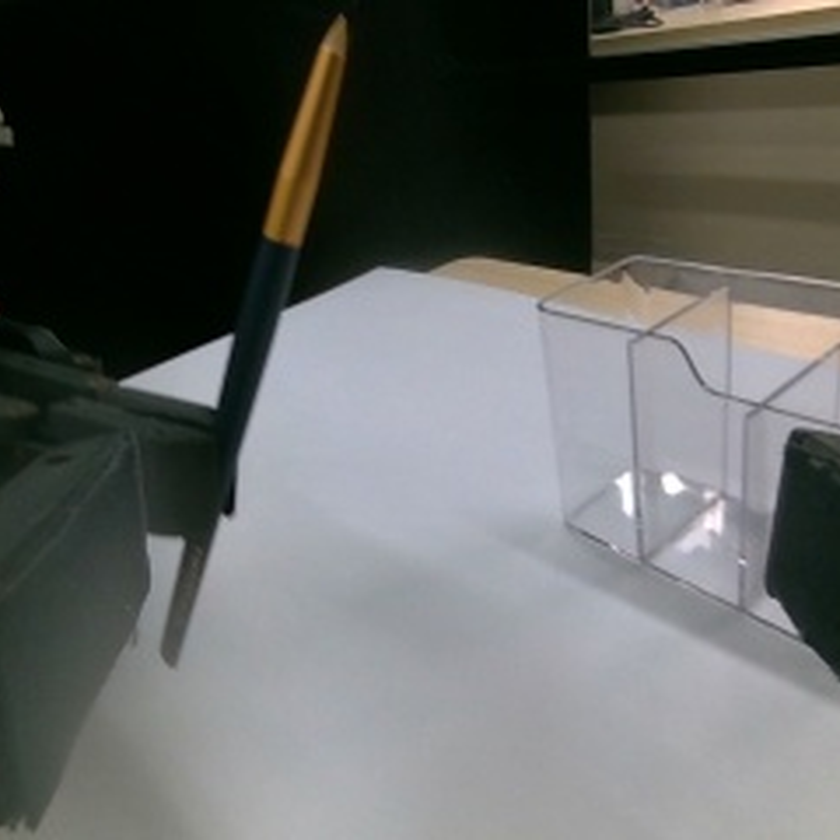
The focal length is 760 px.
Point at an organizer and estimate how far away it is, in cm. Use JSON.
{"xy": [813, 341], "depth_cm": 26.0}
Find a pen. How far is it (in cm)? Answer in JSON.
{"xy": [299, 176], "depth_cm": 14.4}
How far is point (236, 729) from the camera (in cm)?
26.7
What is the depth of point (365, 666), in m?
0.281
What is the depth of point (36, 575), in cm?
6.9
